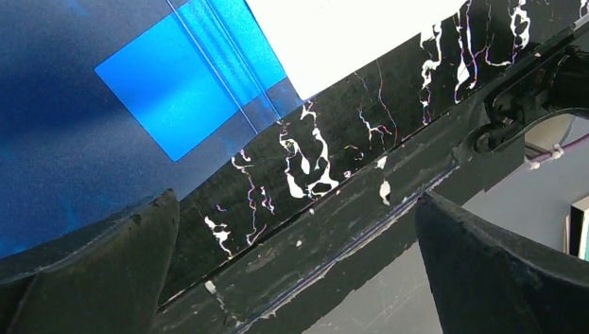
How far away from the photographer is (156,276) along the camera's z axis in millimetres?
130

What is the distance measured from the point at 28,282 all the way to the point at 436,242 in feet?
0.343

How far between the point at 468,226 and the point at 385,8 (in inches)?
8.51

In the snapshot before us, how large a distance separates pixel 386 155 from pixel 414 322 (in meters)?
0.244

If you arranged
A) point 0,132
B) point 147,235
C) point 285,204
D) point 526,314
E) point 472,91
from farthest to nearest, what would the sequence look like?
point 472,91
point 285,204
point 0,132
point 147,235
point 526,314

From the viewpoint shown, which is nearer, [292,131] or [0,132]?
[0,132]

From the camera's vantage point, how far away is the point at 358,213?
358 mm

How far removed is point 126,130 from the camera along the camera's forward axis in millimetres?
233

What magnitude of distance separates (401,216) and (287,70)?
0.637 ft

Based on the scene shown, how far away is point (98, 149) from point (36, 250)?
0.152m

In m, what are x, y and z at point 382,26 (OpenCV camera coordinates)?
(0.063, -0.099, 0.284)

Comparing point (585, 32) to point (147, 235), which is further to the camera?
point (585, 32)

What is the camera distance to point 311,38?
26.1 cm

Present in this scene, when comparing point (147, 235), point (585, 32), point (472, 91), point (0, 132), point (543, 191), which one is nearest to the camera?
point (147, 235)

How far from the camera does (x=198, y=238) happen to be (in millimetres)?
288

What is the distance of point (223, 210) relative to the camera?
0.288 meters

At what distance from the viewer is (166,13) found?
21.6cm

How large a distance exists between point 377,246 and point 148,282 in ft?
0.969

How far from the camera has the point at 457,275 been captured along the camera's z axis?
110 mm

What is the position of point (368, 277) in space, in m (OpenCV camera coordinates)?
(0.072, 0.107, 0.402)

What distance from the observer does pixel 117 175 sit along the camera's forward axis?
24.2 cm

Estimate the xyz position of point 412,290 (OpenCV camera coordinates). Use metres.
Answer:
(0.130, 0.135, 0.452)
